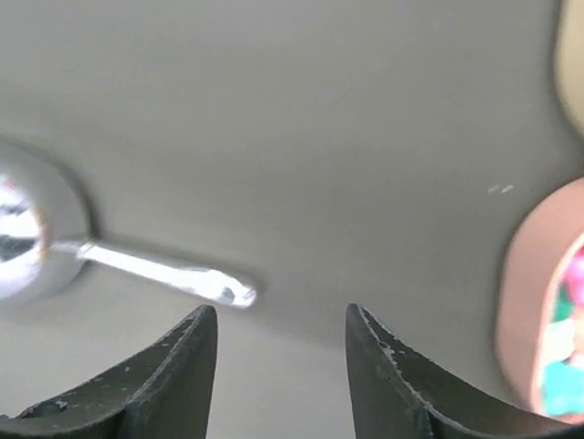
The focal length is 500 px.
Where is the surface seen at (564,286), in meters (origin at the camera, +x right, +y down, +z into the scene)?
(0.099, 0.025, 0.177)

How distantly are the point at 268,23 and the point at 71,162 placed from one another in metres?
0.089

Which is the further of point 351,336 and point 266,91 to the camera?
point 266,91

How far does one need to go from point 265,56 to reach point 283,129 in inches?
1.02

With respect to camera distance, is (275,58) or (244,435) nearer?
(275,58)

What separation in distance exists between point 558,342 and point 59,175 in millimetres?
200

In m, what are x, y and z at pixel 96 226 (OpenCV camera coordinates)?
(-0.077, 0.003, 0.194)

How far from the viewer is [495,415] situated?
0.238 ft

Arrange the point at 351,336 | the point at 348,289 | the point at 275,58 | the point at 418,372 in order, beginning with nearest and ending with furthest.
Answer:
the point at 418,372
the point at 351,336
the point at 275,58
the point at 348,289

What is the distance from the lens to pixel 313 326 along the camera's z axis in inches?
8.00

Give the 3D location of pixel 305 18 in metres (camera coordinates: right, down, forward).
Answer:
(0.005, -0.069, 0.176)

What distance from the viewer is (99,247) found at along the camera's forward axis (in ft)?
0.635

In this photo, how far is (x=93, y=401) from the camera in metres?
0.079

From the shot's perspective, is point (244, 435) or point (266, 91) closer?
point (266, 91)

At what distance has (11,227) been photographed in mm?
170

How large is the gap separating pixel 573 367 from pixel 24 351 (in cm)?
22.5

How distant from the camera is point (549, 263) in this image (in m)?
0.158

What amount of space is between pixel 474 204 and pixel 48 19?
0.169m

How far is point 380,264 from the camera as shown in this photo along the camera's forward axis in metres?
0.197

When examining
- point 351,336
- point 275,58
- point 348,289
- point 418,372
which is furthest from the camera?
point 348,289

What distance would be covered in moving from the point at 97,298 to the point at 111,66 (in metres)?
0.091

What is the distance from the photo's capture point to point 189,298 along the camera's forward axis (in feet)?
0.658

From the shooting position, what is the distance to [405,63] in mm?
179
